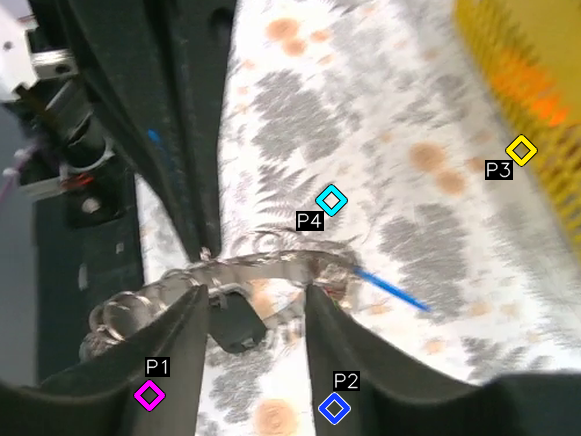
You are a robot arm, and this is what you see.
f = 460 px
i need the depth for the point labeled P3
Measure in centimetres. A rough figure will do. 51 cm.
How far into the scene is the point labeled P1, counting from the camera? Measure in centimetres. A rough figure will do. 7 cm.
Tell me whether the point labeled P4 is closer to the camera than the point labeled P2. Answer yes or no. No.
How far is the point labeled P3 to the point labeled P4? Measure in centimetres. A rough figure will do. 21 cm.
